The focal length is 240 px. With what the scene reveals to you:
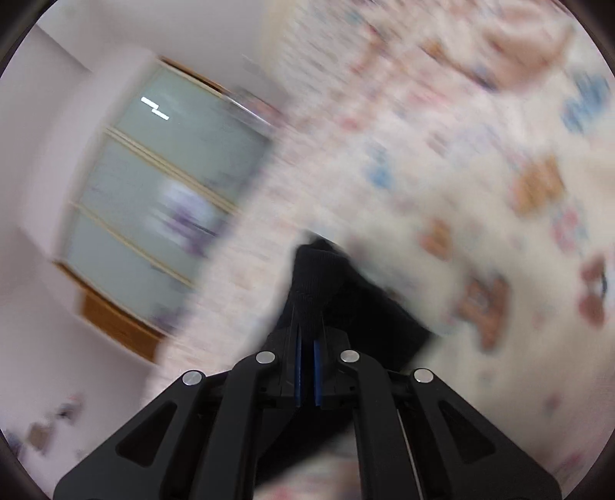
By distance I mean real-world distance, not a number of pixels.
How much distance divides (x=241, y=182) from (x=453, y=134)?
215.7 cm

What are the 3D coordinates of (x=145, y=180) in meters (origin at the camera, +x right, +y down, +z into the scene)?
(-1.549, -0.663, 1.812)

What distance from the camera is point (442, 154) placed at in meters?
0.143

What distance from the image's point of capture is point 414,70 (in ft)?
0.689

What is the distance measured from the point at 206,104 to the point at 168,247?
143.7 cm

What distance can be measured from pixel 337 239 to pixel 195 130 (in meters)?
2.233

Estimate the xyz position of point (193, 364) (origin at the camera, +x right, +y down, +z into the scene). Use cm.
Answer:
(-29.9, 29.9, 52.2)

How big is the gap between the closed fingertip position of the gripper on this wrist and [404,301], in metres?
0.061

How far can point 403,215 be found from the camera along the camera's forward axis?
0.525 feet

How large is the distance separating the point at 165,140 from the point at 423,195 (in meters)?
2.381

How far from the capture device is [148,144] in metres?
1.727

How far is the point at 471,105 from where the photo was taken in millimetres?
128

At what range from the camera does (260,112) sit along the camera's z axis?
1.705 m

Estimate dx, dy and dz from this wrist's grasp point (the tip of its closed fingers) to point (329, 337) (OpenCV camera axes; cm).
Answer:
(0.7, -0.3, -4.2)

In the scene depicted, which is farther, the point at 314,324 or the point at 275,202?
the point at 275,202

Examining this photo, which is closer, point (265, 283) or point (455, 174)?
point (455, 174)

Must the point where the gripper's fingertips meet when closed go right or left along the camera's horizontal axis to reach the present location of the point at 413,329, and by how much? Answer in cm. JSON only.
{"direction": "right", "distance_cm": 5.9}

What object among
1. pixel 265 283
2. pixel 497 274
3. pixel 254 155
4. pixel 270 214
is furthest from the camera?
pixel 254 155

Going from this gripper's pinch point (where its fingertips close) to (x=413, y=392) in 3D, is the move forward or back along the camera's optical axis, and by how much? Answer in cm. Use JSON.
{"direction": "back", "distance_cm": 7.4}

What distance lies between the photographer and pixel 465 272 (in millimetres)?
102

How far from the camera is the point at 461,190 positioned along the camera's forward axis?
0.386ft

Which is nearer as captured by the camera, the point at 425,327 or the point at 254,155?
the point at 425,327

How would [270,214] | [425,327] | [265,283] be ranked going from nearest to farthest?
[425,327], [265,283], [270,214]

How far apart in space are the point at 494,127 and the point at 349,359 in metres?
0.162

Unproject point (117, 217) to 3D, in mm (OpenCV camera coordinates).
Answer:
(-1902, -328, 1788)

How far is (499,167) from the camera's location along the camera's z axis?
9.4 centimetres

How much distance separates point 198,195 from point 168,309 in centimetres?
125.1
